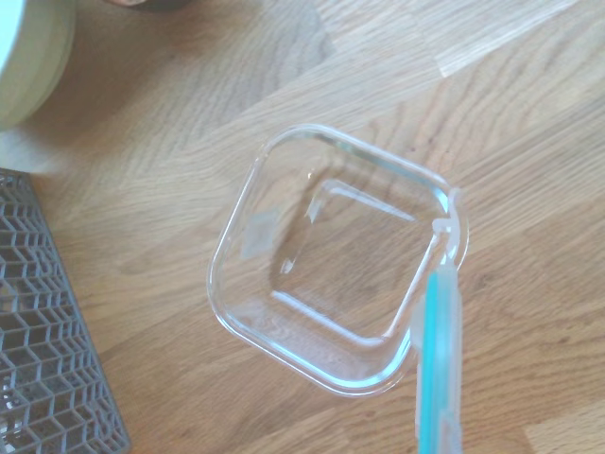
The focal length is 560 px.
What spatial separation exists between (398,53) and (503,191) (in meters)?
0.107

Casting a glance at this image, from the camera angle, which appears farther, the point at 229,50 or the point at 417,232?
the point at 229,50

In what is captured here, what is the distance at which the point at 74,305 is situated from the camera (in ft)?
1.415

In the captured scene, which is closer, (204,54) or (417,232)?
(417,232)

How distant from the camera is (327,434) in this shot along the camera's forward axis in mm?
366

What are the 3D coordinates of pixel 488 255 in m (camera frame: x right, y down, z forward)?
(0.104, 0.015, 0.332)

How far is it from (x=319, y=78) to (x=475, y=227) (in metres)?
0.138

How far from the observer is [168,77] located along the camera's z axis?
409 millimetres

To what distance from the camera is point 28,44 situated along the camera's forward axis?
352 mm

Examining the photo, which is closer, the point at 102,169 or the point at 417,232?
the point at 417,232

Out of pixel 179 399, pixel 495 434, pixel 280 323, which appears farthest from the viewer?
pixel 179 399

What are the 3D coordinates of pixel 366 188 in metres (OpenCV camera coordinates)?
(0.035, -0.026, 0.358)

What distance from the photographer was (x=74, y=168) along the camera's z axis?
0.438 metres

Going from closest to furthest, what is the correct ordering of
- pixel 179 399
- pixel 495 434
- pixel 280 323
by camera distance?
pixel 495 434 → pixel 280 323 → pixel 179 399

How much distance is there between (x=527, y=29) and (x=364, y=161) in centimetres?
11.9

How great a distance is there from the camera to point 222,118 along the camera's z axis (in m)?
0.394

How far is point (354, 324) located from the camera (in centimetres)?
35.9

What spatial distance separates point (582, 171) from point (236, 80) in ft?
0.740

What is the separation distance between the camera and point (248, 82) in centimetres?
38.8

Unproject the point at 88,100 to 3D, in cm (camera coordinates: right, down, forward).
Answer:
(-16.8, -9.8, 43.4)

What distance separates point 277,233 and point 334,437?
0.136 meters

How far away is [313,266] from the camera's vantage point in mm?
369

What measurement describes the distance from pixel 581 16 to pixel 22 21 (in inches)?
12.73
